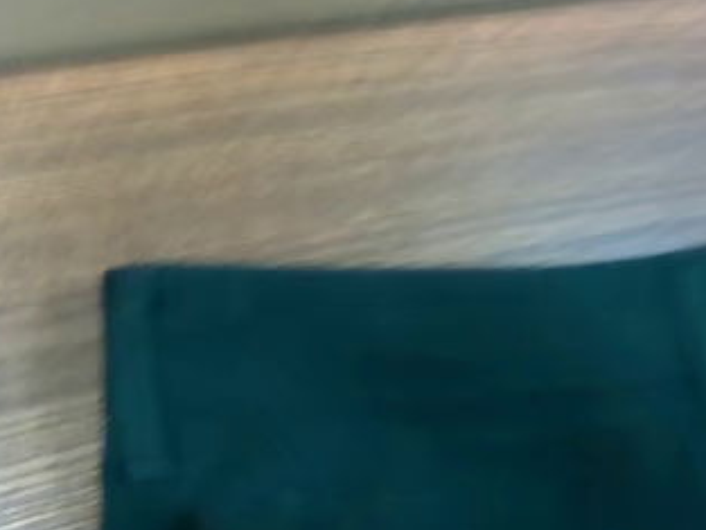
Operator: How far apart, point to point, are the point at (x=68, y=219) and the point at (x=549, y=339)? In mm, please.
Robot: 143
Operator: How far is the point at (x=68, y=219) from me, looking through this camera? In mm, please.
Robot: 193
Operator: Taking depth into account, what's the distance between the point at (x=50, y=53) and the point at (x=219, y=314)? In mm, please.
Robot: 91
